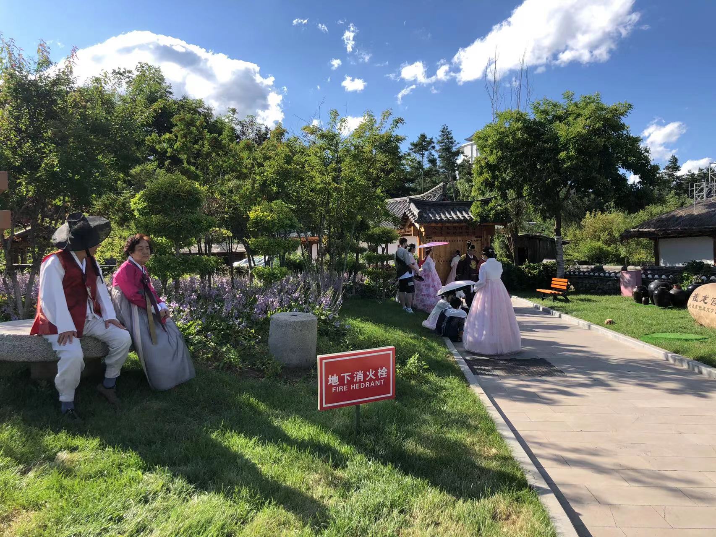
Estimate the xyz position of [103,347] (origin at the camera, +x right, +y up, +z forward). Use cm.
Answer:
(-249, -77, 402)

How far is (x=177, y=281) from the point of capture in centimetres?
715

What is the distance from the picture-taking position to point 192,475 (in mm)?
2904

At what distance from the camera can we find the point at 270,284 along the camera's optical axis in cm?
849

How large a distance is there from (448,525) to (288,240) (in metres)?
8.54

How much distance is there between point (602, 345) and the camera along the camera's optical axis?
7.99 metres

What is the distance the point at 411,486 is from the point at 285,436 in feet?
3.93

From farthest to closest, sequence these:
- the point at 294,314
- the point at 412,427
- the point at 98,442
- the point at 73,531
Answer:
the point at 294,314 → the point at 412,427 → the point at 98,442 → the point at 73,531

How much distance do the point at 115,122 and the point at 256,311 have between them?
14.0ft

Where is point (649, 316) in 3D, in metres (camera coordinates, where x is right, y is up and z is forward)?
(7.62, -1.24, 10.72)

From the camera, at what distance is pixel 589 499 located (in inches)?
117

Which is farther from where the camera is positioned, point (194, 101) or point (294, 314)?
point (194, 101)

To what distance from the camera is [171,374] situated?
4285 mm

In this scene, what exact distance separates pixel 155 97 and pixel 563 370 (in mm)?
16613

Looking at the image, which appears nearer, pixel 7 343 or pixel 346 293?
pixel 7 343

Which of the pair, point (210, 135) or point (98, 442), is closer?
point (98, 442)

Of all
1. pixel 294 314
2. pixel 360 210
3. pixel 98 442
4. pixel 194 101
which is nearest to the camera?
pixel 98 442

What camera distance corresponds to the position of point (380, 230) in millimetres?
13586

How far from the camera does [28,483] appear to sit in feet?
8.99

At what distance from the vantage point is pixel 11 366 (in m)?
4.56

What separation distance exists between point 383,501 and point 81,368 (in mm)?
2803

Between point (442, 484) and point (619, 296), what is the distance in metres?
15.2

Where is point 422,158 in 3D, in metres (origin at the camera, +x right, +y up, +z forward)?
(8.07, 13.66, 51.12)
